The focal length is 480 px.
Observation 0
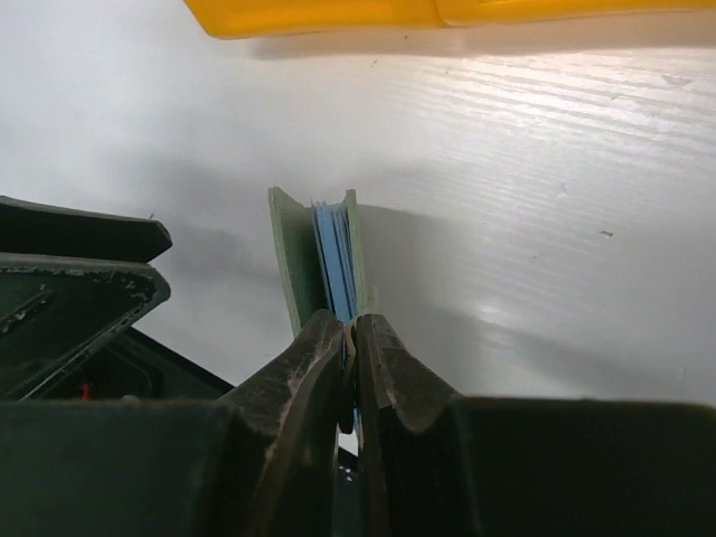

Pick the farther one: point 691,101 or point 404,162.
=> Point 404,162.
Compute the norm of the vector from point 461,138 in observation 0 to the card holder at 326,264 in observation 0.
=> 0.084 metres.
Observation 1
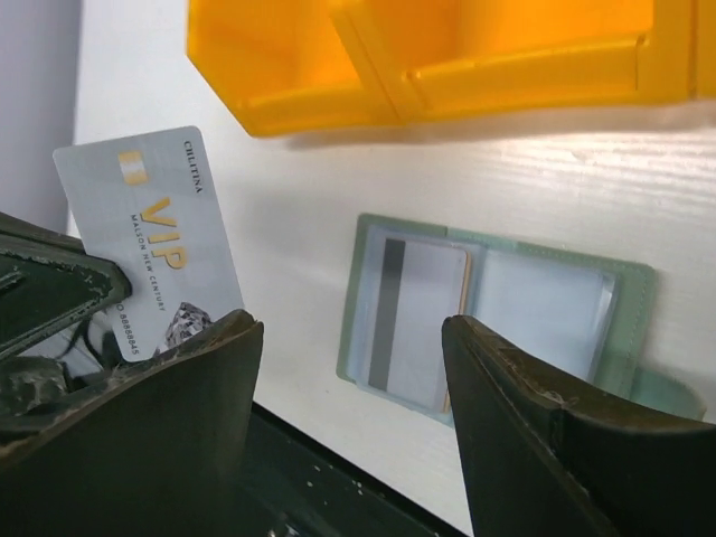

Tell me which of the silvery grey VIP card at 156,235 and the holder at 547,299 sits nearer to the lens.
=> The silvery grey VIP card.
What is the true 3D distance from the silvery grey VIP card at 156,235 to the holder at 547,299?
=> 0.172 metres.
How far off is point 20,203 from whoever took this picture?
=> 0.583 metres.
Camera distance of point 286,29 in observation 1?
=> 0.307 metres.
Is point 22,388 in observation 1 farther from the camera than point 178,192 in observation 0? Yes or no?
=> Yes.
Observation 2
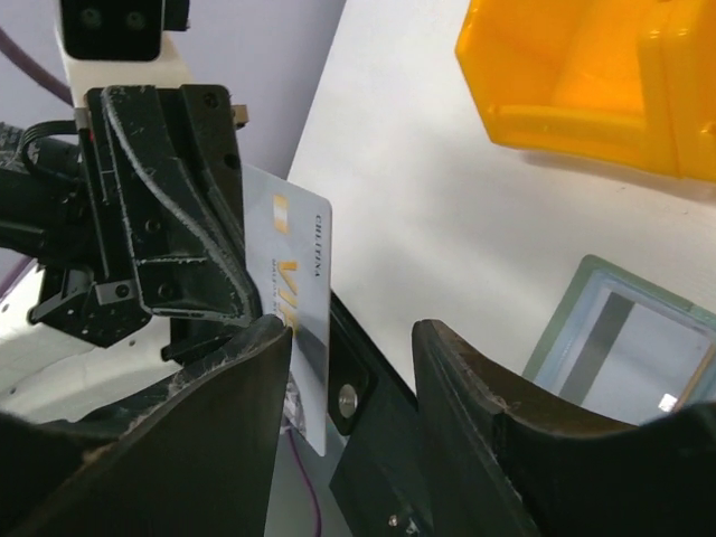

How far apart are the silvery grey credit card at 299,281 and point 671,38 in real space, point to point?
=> 0.154 metres.
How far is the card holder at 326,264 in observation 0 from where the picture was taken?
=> 0.175 metres.
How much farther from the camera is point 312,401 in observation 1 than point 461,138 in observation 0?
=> 0.121 metres.
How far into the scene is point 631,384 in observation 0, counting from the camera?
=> 0.184 metres.
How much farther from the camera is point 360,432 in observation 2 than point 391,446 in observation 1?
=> 0.132 metres.
